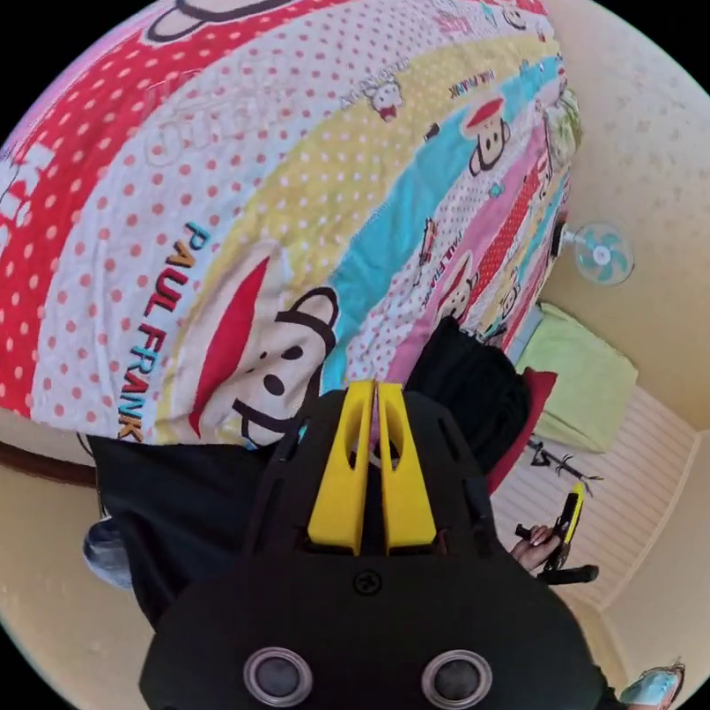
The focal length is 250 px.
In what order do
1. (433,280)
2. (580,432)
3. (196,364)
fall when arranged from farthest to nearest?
(580,432)
(433,280)
(196,364)

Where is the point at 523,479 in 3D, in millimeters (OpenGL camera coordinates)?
(1590, -1140, -1804)

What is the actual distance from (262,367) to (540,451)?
2.478 m

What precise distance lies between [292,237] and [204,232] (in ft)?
0.247

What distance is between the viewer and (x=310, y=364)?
26.3 centimetres

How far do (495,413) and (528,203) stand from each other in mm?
666

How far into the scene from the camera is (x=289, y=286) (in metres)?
0.222

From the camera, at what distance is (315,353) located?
264 mm

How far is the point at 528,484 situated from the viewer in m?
1.766

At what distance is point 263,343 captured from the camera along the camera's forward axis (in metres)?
0.222

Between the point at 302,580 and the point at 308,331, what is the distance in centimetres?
22.6

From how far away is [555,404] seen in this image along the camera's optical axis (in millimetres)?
1601

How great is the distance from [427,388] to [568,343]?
2103 millimetres

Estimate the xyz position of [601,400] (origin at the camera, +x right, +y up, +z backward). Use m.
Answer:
(2.084, -0.306, -1.432)

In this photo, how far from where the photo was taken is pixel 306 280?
0.233 m

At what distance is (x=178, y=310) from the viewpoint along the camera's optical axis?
6.27 inches

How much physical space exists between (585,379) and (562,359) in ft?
0.904

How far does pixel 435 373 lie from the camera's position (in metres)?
0.457

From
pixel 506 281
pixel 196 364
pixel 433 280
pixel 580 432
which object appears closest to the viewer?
pixel 196 364

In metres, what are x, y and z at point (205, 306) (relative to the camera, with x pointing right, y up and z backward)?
(-0.115, 0.040, -0.174)

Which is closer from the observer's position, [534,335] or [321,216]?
[321,216]

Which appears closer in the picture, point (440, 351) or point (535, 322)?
point (440, 351)

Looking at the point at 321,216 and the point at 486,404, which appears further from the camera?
the point at 486,404
